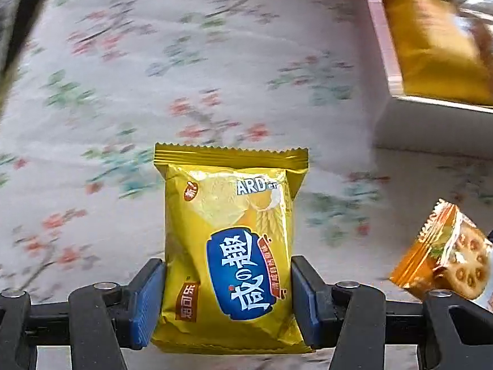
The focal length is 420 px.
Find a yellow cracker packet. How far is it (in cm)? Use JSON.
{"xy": [227, 294], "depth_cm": 12.9}
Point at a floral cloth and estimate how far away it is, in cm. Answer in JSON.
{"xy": [236, 46], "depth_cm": 25.8}
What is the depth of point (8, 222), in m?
0.20
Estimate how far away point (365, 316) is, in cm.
8.5
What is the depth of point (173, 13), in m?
0.27
